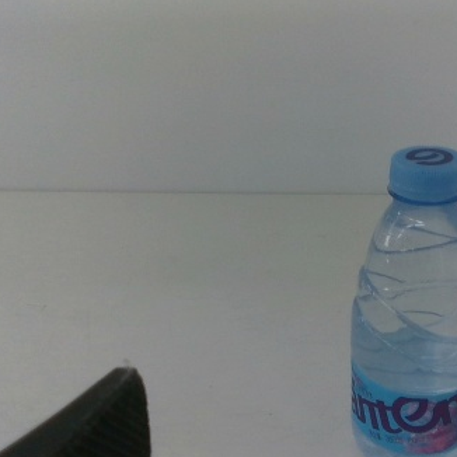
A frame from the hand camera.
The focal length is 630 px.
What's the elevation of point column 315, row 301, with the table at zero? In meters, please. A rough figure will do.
0.00 m
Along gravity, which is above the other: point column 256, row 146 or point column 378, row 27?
Point column 378, row 27
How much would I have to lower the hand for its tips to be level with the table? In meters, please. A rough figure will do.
0.17 m
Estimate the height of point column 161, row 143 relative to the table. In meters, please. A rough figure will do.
0.05 m
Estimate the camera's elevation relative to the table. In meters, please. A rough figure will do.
0.25 m
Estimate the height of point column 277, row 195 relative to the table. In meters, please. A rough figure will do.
0.00 m
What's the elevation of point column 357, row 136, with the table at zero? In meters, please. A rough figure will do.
0.06 m
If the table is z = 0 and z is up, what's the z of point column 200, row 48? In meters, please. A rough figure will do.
0.14 m
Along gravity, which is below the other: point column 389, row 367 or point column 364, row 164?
Point column 364, row 164
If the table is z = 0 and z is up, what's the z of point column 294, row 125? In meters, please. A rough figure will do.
0.07 m
